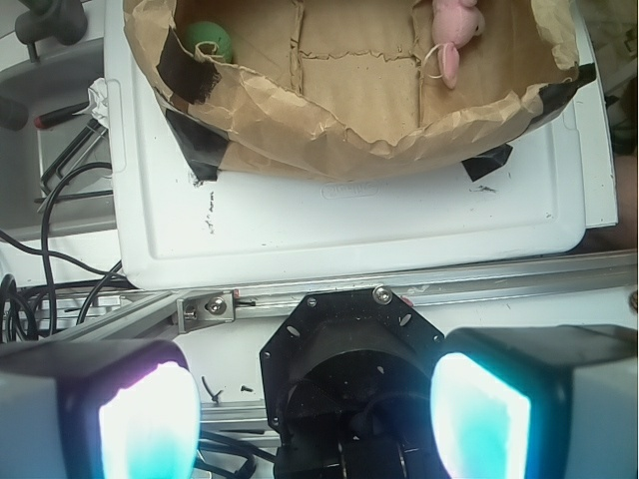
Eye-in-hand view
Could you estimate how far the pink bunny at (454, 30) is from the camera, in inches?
Around 8.2 in
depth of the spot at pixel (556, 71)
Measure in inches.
Around 5.6 in
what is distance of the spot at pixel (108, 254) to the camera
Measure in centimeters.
Around 27.2 cm
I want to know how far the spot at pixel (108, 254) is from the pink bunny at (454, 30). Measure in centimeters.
Around 31.3 cm
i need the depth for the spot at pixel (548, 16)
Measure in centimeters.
Around 14.5 cm
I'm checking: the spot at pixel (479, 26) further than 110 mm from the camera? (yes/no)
Yes
